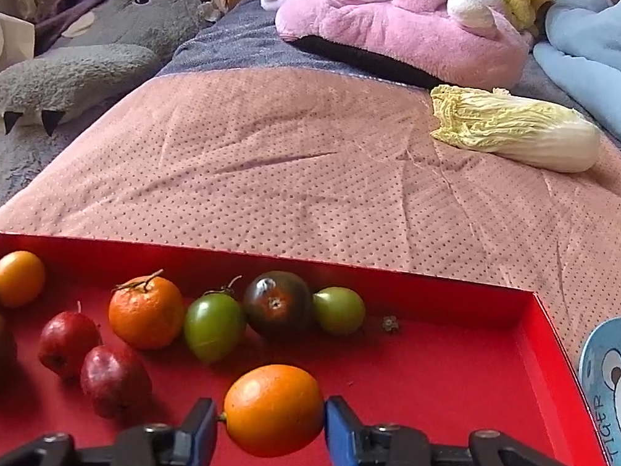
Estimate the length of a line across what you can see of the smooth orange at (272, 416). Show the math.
Real span ≈ 3.0 cm
Opposite edges: (272, 364), (272, 457)
Span in the image = 457 - 364 = 93 px
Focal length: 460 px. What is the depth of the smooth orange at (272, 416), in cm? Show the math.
Depth = focal length * real span / span in the image = 460 * 3.0 / 93 = 14.8 cm
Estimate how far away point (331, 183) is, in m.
0.366
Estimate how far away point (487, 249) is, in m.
0.333
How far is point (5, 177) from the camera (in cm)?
65.6
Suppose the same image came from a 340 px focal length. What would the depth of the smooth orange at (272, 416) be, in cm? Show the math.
Depth = focal length * real span / span in the image = 340 * 3.0 / 93 = 11.0 cm
